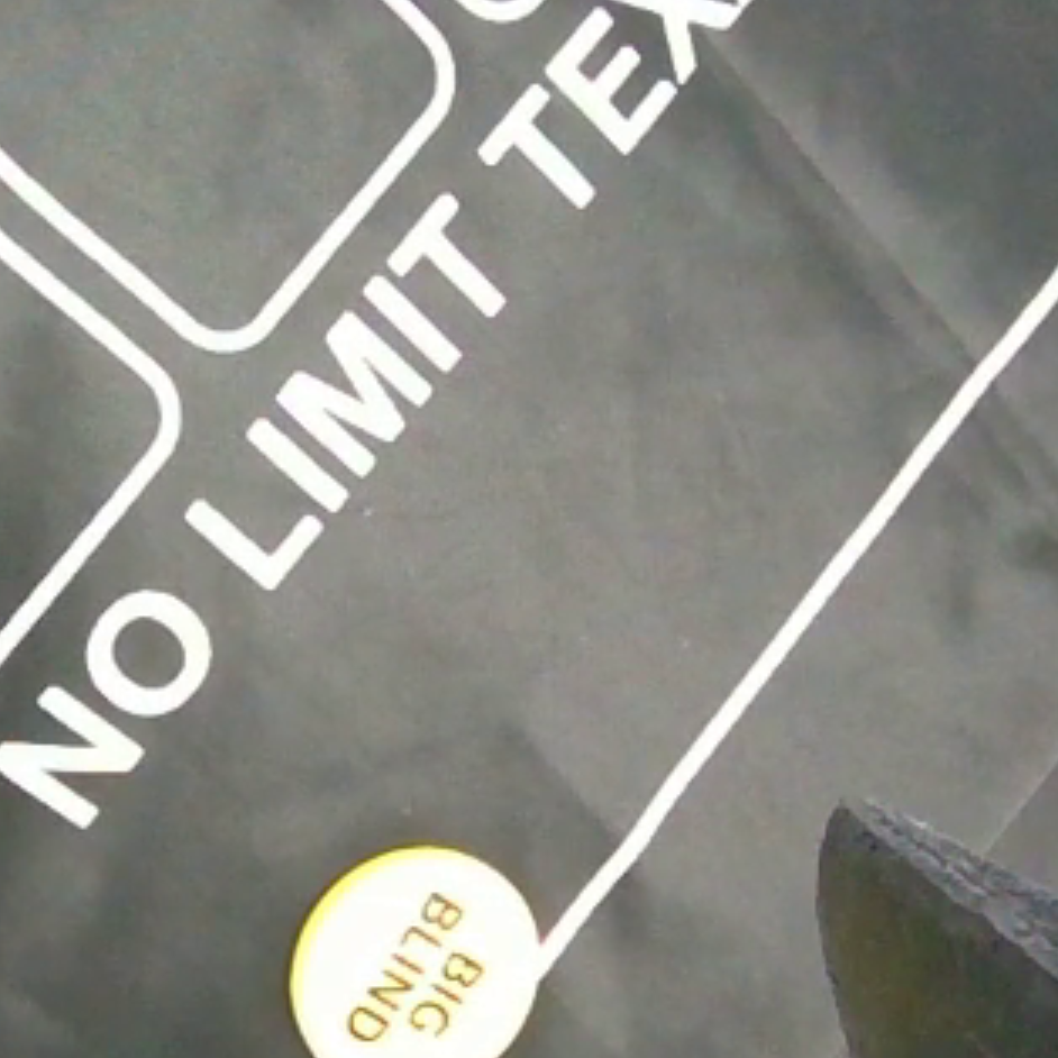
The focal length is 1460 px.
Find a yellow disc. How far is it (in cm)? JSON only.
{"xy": [416, 955], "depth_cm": 28.7}
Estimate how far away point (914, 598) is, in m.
0.315
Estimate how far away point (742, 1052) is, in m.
0.319
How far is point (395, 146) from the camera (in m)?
0.260
